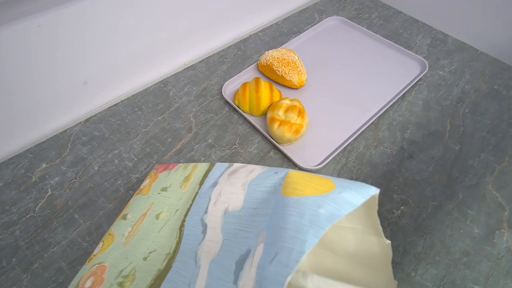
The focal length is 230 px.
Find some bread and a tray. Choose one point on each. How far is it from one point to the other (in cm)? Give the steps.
Bread: pixel (281, 66), depth ≈ 45.9 cm
Tray: pixel (362, 71), depth ≈ 49.8 cm
Gap across the image ≈ 18.1 cm
Depth gap = 49.8 - 45.9 = 3.9 cm
Total distance = √(gap across the image² + depth gap²) = √(18.1² + 3.9²) = 18.5 cm
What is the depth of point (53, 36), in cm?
39.7
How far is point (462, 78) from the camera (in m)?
0.479
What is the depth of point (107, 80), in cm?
49.0
